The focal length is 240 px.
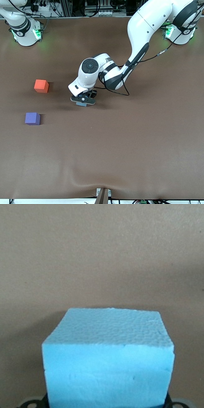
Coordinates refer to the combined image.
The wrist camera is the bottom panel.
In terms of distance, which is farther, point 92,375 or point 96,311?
point 96,311

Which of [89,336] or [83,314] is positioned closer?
[89,336]

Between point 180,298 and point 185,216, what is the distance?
6.3 centimetres

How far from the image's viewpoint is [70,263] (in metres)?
0.171

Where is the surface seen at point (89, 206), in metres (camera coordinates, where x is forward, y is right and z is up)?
(0.168, -0.009, 0.070)

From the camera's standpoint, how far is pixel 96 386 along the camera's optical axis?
10.7cm

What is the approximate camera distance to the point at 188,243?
17.8 centimetres

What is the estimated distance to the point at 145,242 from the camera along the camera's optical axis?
0.174m

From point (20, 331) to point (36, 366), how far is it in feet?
0.091

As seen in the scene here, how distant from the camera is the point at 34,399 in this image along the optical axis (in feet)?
0.411

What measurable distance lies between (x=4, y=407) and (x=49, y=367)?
0.330 feet

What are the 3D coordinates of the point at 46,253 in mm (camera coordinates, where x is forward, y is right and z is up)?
(169, -38, 36)

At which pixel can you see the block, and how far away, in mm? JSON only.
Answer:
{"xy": [107, 363], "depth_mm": 103}

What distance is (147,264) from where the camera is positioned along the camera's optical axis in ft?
0.579

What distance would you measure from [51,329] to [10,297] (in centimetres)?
3.5

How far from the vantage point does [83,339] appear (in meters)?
0.107

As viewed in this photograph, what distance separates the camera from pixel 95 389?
0.107 m

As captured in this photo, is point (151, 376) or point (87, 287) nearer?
point (151, 376)
